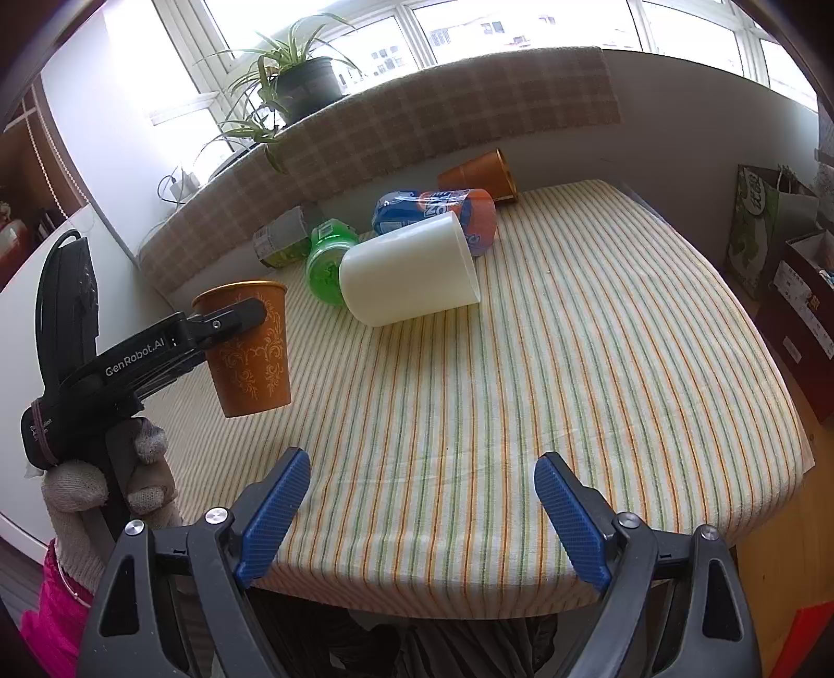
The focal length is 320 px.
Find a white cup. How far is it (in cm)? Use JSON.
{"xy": [418, 269], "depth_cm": 21.4}
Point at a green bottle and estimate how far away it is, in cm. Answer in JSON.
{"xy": [331, 239], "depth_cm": 29.4}
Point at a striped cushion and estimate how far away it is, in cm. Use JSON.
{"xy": [606, 347], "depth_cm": 18.5}
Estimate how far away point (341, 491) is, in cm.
18.7
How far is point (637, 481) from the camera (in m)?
0.129
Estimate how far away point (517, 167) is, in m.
0.385
